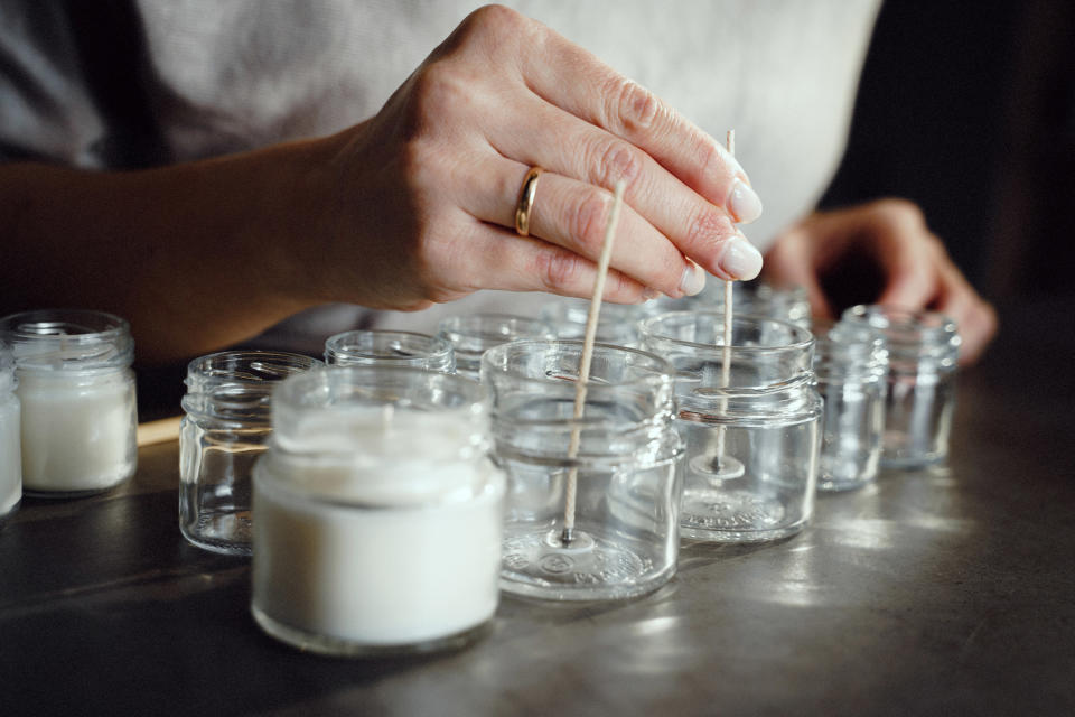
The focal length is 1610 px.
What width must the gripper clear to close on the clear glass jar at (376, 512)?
I'd say 61 mm.
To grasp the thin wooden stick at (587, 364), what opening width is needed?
Around 3 mm, I'd say.
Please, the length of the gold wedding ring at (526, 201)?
That's around 20 mm.
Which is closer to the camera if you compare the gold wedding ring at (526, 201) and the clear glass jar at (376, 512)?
The clear glass jar is in front.
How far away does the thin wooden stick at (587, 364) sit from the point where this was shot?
About 433 mm.
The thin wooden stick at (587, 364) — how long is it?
98 mm end to end.
